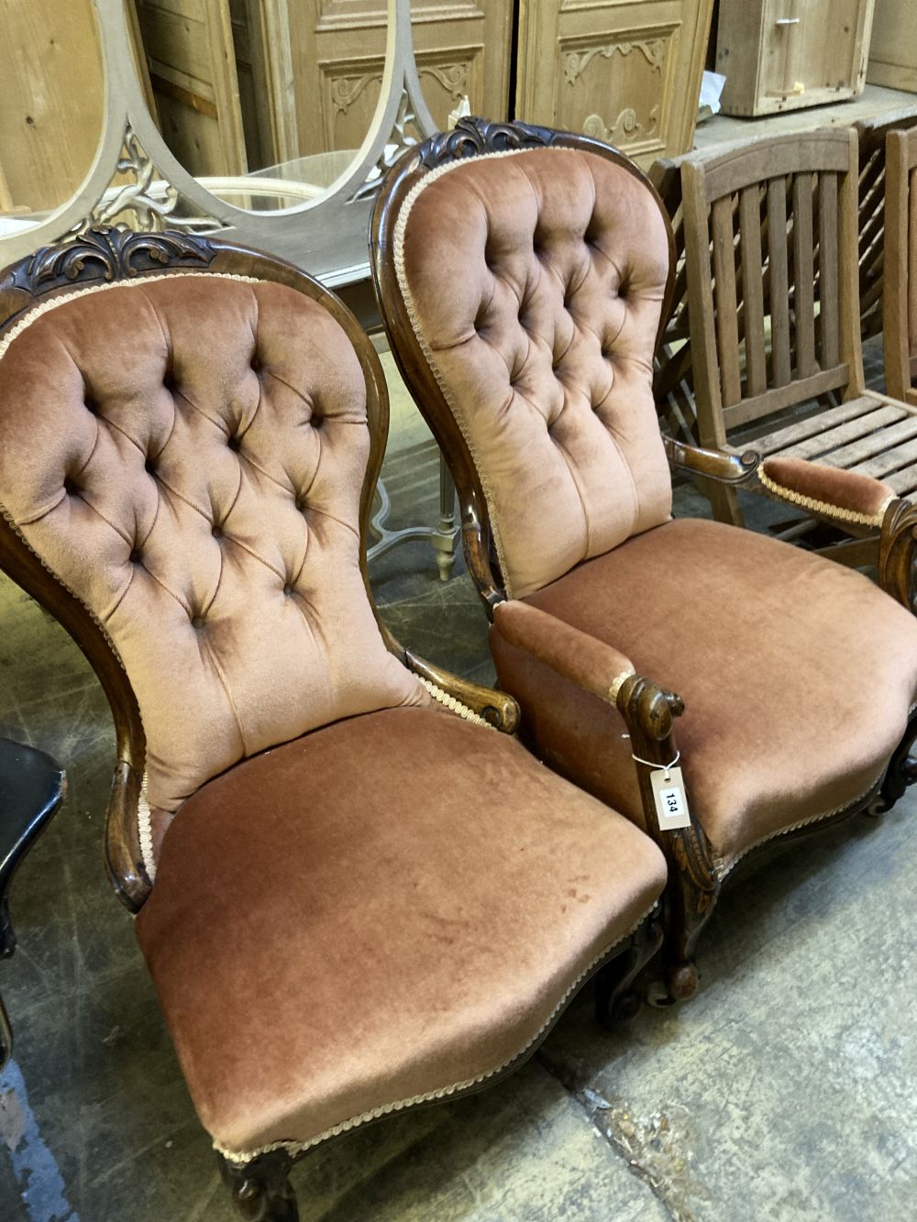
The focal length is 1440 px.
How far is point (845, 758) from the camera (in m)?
1.75
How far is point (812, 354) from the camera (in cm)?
250.6
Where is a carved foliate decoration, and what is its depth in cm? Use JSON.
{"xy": [109, 258], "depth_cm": 158.2}
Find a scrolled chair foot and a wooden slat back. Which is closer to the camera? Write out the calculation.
Scrolled chair foot: pixel (625, 976), depth ≈ 172.7 cm
Wooden slat back: pixel (772, 275), depth ≈ 240.0 cm
Depths: 172.7 < 240.0
Answer: scrolled chair foot
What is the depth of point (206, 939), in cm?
150.3
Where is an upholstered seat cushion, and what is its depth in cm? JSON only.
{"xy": [380, 920], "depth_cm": 151.2}
